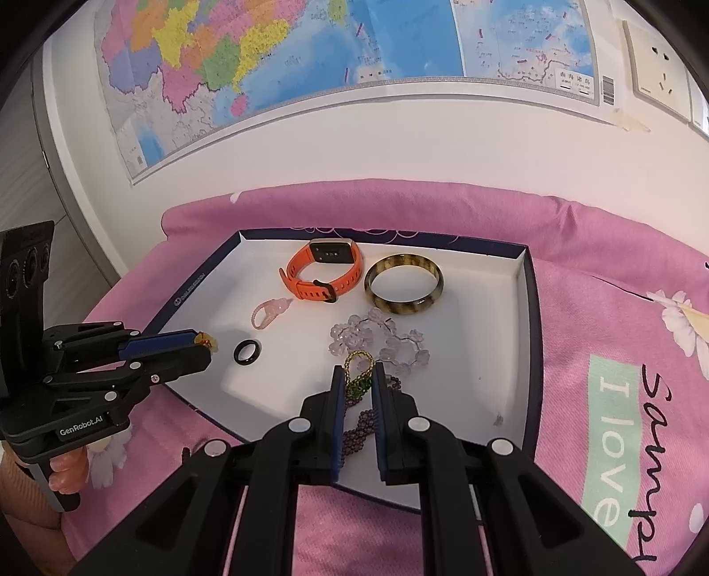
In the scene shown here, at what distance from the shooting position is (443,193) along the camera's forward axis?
24.9cm

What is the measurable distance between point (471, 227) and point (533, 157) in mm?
103

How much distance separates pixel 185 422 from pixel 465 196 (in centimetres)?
31.7

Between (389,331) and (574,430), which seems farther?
(389,331)

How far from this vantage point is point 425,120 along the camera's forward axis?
215mm

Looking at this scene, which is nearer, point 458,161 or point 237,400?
point 237,400

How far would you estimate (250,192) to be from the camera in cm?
36.0

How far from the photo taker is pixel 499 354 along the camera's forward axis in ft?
0.508

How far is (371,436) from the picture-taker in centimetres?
13.7

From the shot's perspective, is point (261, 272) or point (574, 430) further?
point (261, 272)

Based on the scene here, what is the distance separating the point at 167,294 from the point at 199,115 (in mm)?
281

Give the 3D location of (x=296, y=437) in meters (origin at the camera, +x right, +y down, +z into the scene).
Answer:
(-0.018, 0.039, 0.073)

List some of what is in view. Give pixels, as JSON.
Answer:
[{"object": "black ring", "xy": [246, 352]}, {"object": "wall map", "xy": [309, 53]}, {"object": "clear crystal bracelet", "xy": [381, 341]}]

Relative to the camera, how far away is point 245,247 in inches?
11.65

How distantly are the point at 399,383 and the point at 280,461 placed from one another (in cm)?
10.3

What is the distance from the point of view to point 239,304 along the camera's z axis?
23.9 centimetres

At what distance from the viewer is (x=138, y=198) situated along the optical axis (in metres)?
0.532

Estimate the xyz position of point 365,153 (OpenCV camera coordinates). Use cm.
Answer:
(1.0, -17.1, 26.8)
